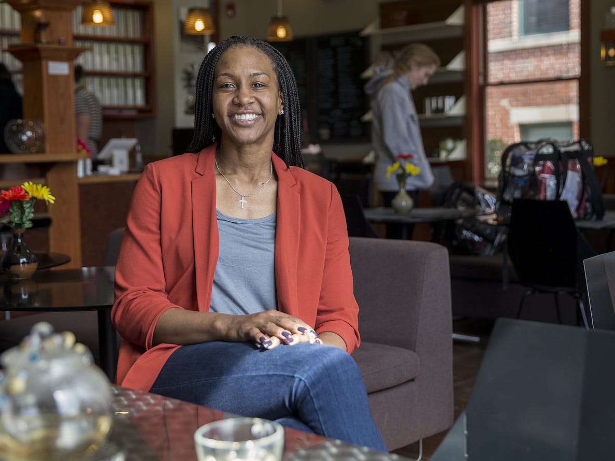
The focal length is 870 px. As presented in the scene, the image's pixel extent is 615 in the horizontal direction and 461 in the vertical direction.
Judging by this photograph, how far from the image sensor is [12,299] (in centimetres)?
240

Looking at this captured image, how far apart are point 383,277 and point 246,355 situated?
3.91ft

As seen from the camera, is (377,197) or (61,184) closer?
(61,184)

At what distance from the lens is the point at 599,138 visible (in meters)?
7.28

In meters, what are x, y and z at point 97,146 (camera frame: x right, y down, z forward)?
(-2.23, -0.89, 9.14)

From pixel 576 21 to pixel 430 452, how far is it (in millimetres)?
5450

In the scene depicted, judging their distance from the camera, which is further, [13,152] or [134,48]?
[134,48]

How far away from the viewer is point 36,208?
552 cm

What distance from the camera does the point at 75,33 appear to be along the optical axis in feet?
30.2

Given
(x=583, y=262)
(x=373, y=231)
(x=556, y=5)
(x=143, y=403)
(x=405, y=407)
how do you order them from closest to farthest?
(x=143, y=403)
(x=583, y=262)
(x=405, y=407)
(x=373, y=231)
(x=556, y=5)

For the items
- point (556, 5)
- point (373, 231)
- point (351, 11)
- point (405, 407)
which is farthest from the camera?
point (351, 11)

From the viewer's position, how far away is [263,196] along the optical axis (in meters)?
2.00

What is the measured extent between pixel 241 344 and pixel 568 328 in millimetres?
737

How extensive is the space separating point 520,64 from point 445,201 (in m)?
2.78

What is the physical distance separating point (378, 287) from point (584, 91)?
5.28m

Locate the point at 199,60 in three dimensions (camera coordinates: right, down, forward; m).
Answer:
(-1.23, -1.94, 9.85)

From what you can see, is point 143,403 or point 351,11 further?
point 351,11

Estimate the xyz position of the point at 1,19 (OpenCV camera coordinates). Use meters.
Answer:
(-3.04, -2.09, 8.56)

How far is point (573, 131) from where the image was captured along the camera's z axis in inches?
299

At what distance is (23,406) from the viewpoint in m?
0.74

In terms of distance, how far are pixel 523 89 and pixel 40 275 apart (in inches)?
233

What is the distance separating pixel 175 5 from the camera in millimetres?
9635

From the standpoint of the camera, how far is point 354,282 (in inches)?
110
